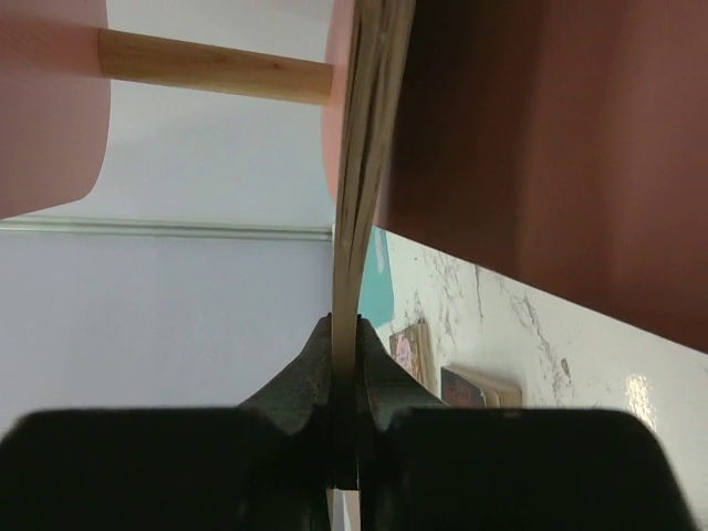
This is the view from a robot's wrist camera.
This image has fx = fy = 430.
The 3D distance between the spot at <56, 425> and the spot at <291, 205> comes to 894mm.
Of the spot at <190, 47> and the spot at <391, 207>, the more distant from the viewpoint is the spot at <190, 47>.
Weighing the spot at <105, 160> against the spot at <56, 425> for camera distance, the nearer is the spot at <56, 425>.
The spot at <105, 160> and the spot at <190, 47> are 463mm apart.
